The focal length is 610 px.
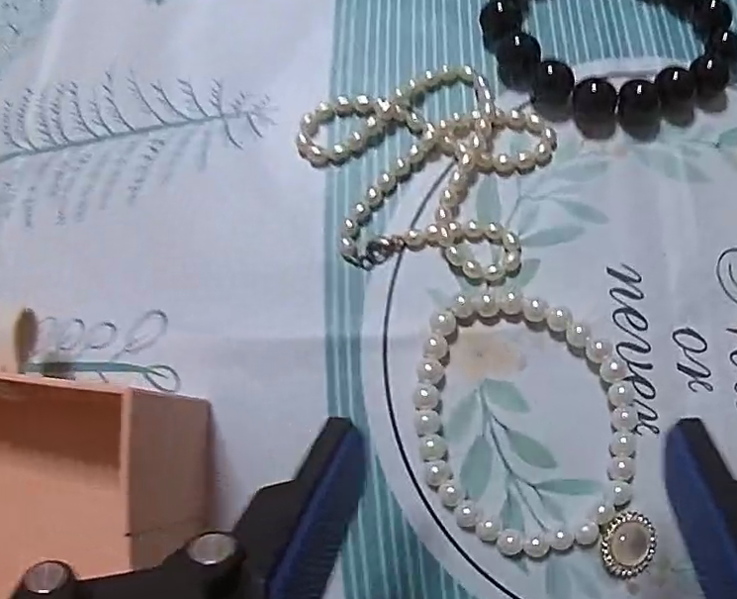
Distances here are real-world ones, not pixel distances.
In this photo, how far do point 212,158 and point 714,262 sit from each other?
17.3 centimetres

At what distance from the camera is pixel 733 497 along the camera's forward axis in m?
0.082

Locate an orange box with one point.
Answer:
[6, 511]

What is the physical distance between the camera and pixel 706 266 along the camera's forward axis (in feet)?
0.567

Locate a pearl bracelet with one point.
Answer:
[521,422]

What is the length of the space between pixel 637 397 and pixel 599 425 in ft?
0.048

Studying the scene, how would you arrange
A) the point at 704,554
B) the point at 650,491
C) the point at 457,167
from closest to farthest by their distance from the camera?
the point at 704,554 → the point at 650,491 → the point at 457,167

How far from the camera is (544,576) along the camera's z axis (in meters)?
0.162

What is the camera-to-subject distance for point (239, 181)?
0.661ft

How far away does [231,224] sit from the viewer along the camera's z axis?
0.198 m

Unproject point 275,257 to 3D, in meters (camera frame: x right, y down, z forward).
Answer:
(-0.030, -0.013, 0.194)

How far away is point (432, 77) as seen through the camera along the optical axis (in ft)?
0.644

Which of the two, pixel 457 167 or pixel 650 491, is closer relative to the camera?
pixel 650 491

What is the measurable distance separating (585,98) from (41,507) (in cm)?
23.5

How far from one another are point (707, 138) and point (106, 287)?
0.711 ft

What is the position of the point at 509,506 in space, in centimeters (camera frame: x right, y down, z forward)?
(3.9, 6.1, 16.8)

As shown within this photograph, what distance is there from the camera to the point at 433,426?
0.567 feet

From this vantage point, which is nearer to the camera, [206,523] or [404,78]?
[206,523]

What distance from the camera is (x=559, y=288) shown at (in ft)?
0.586
